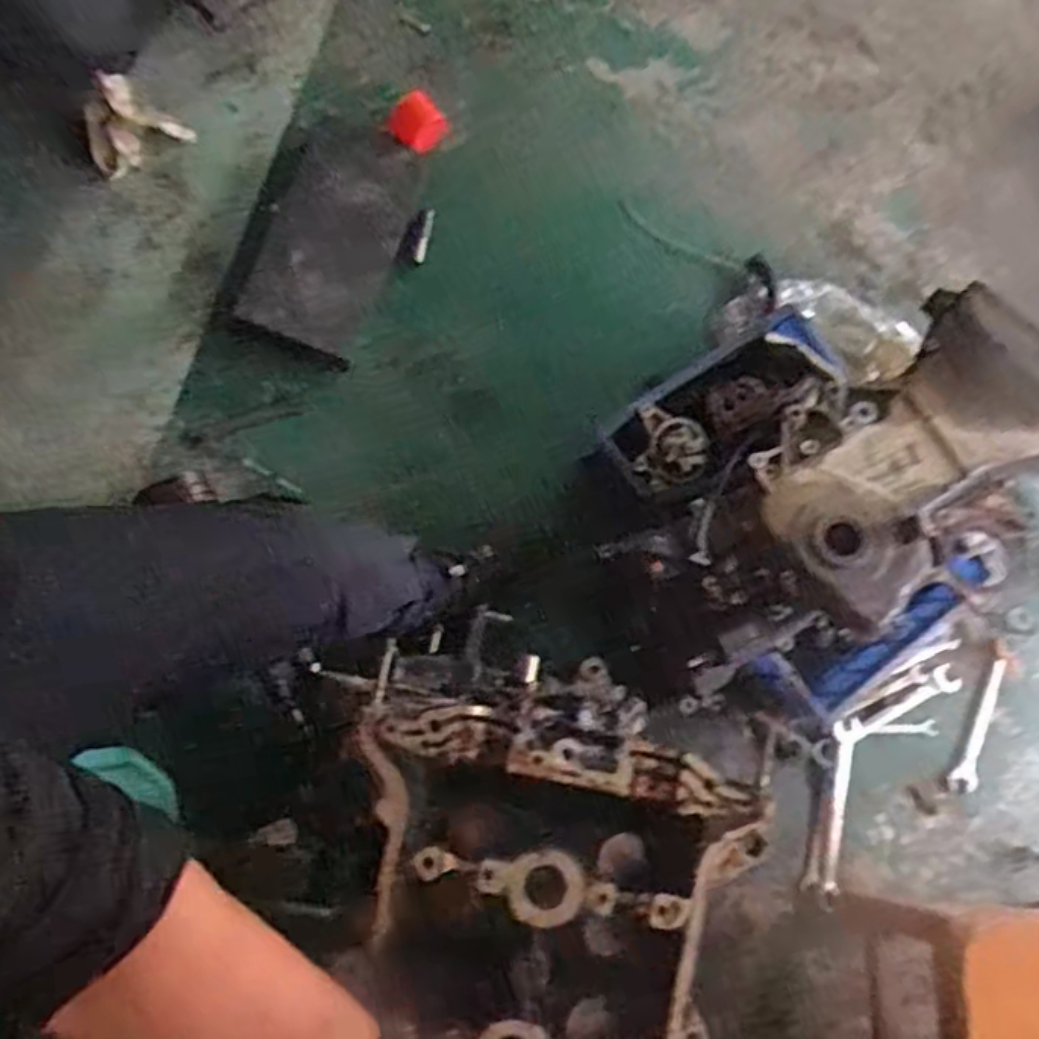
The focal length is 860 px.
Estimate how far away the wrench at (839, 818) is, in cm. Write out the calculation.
Opposite edges: (845, 728), (830, 895)
Actual span parallel to the image plane ≈ 21.1 cm
Span in pixels = √((845 − 830)² + (895 − 728)²) = 168 px
Distance = focal length × actual span ÷ span in pixels = 860 × 21.1 ÷ 168 = 108.0 cm
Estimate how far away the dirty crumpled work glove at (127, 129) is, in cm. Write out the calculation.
Opposite edges: (96, 71), (142, 165)
Actual span parallel to the image plane ≈ 13.4 cm
Span in pixels = √((142 − 96)² + (165 − 71)²) = 105 px
Distance = focal length × actual span ÷ span in pixels = 860 × 13.4 ÷ 105 = 109.8 cm
